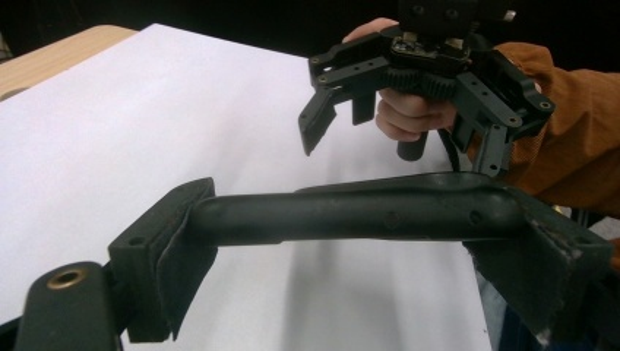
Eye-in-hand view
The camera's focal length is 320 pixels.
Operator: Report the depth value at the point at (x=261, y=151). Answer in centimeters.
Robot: 34.6 cm.
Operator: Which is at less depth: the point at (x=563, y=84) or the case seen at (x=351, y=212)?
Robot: The case seen at (x=351, y=212).
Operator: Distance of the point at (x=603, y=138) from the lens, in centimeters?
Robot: 27.9 cm.
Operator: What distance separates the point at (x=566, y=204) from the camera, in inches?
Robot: 12.8 in.
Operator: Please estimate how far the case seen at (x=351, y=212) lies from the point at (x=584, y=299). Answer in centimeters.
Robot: 5.0 cm.
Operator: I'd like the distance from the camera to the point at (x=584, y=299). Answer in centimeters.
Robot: 6.4 cm.
